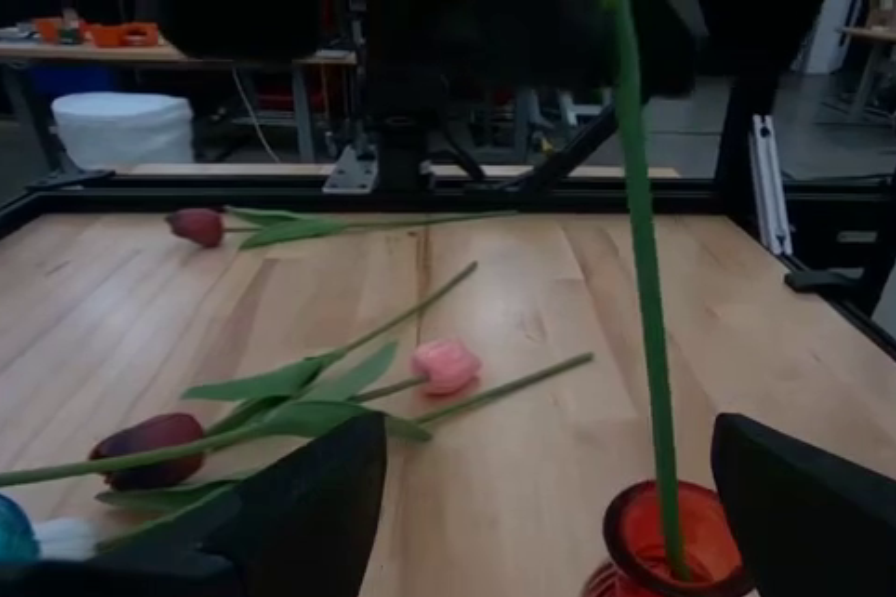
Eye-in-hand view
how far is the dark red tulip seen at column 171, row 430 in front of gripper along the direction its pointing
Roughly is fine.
17 centimetres from the fingertips.
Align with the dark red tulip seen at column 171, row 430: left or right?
It's left for the dark red tulip seen at column 171, row 430.
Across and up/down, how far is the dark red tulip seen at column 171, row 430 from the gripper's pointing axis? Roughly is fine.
The sideways and vertical offset from the gripper's axis to the dark red tulip seen at column 171, row 430 is 18 centimetres left and 9 centimetres down.
